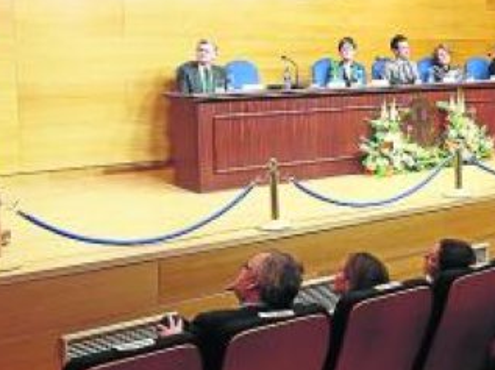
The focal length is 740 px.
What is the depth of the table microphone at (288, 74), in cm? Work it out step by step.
Opposite edges: (287, 55), (290, 89)
True size parallel to the image plane ≈ 37.3 cm
Apparent size = √((290 − 287)² + (89 − 55)²) = 34 px
Depth = focal length × true size ÷ apparent size = 740 × 37.3 ÷ 34 = 811.8 cm
